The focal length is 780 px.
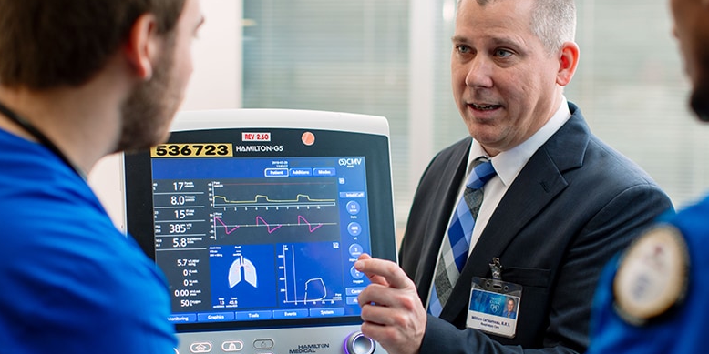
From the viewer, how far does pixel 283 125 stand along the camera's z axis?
1569 millimetres

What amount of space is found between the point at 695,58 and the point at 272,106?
325 cm

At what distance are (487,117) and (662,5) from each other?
6.61 feet

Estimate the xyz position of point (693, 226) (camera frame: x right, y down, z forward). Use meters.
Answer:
(0.29, 0.04, 0.65)

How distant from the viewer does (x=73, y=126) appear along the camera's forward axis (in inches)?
37.5

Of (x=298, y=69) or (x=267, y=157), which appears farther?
(x=298, y=69)

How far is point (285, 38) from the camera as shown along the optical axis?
12.7ft

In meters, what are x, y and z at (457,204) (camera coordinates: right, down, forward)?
(0.24, 0.06, 1.84)

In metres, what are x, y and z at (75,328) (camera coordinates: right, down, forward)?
(-0.28, 0.15, 0.80)

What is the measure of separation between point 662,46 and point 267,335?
258cm

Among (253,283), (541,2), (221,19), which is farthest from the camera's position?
(221,19)

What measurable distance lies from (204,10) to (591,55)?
5.61 ft

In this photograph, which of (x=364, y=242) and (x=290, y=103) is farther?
(x=290, y=103)

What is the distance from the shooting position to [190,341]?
58.7 inches

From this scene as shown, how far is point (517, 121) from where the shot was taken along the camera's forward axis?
177 centimetres

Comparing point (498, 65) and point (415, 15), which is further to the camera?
point (415, 15)

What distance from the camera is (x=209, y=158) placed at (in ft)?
5.06

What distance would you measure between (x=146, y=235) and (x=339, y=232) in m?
0.37

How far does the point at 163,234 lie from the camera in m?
1.51

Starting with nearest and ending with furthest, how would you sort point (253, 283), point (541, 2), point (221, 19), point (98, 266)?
point (98, 266) → point (253, 283) → point (541, 2) → point (221, 19)

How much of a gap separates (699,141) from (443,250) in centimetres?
208

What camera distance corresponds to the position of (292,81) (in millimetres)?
3882

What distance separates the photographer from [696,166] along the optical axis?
339 cm
